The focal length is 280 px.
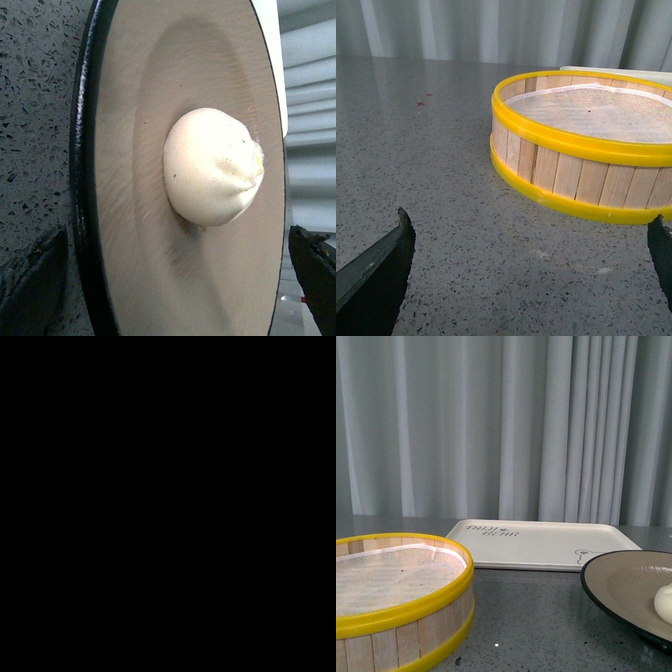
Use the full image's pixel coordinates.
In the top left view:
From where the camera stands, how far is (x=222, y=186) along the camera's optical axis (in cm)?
11.4

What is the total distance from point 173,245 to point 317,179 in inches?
20.65

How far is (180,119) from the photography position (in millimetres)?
129

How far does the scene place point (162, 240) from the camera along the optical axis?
122mm

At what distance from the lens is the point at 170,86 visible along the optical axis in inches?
5.36

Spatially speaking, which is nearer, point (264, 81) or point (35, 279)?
point (35, 279)

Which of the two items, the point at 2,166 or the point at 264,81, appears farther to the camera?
the point at 264,81

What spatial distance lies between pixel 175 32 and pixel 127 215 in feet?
0.283

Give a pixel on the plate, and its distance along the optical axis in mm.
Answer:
(129,175), 82 mm

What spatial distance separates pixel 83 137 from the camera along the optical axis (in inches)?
2.22

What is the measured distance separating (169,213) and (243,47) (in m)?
0.120

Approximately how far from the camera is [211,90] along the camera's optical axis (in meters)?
0.172

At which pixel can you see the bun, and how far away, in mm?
(213, 165), 114 mm

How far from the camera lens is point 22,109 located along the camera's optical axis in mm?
96

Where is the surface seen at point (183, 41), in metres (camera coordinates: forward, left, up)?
(0.135, -0.007, 0.061)

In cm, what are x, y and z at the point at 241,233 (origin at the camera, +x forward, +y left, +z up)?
(20.4, -5.3, -4.7)

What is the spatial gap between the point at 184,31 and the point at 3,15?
75mm

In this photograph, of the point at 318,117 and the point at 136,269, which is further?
the point at 318,117

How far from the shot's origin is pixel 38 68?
0.337ft
